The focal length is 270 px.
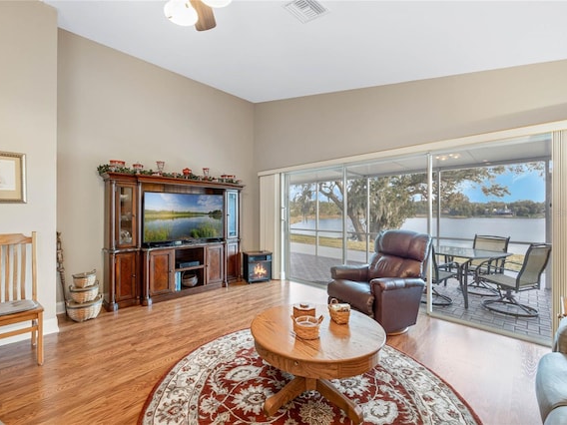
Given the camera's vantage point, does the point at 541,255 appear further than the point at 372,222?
No

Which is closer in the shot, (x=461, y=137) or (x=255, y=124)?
(x=461, y=137)

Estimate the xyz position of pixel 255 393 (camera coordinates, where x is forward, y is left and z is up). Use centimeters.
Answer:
(187, 21, -128)

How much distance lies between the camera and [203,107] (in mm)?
4857

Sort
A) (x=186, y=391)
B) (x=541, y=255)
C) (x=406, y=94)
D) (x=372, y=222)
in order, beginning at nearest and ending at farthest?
1. (x=186, y=391)
2. (x=541, y=255)
3. (x=406, y=94)
4. (x=372, y=222)

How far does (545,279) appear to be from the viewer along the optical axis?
3.32m

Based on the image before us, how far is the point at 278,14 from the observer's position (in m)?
2.78

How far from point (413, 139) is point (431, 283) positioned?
1.93m

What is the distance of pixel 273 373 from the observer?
2.11 meters

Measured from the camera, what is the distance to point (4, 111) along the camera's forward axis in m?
2.51

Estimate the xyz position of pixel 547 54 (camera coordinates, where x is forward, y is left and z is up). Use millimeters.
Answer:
(2686, -2540, 1527)

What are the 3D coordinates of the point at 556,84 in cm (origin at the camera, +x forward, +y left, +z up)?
(274, -268, 126)

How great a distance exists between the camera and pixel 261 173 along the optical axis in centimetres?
551

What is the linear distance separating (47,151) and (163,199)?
4.92ft

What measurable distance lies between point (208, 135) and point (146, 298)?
9.85 ft

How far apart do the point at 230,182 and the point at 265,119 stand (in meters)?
1.67

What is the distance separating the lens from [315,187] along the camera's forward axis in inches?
205

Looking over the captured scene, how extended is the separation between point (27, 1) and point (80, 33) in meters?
0.79

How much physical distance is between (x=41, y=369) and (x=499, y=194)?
541cm

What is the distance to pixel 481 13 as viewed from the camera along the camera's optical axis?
2400 millimetres

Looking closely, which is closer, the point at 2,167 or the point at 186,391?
the point at 186,391

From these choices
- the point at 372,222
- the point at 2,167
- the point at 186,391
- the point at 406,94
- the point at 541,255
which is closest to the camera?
the point at 186,391

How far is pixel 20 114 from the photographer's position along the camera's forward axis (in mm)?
2598
